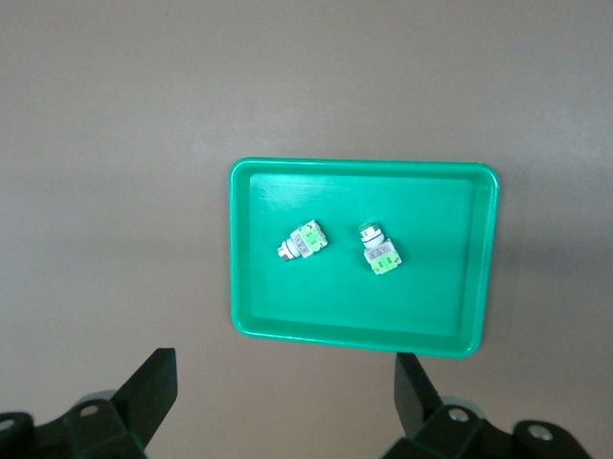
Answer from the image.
Let me know the depth of the green tray at pixel (250,249). Tell me briefly.
52.8 cm from the camera.
Which one's further back, the surface at (496,229) or the surface at (31,136)? Answer in a sentence.
The surface at (31,136) is further.
So how far away from us is the surface at (444,292) in this picture? Tell me briefly.
49.3 cm or so.
What distance is there between the surface at (485,130) and the green tray at pixel (250,249)? Tell me briefly.
Somewhere around 34.2 cm.
Work out whether the surface at (223,392) or the surface at (197,64) is the more distant one. Answer in a sentence.
The farther one is the surface at (223,392).
Depth-wise, which is further back, the surface at (485,130) or the surface at (495,428)? Answer in a sentence.
It would be the surface at (485,130).
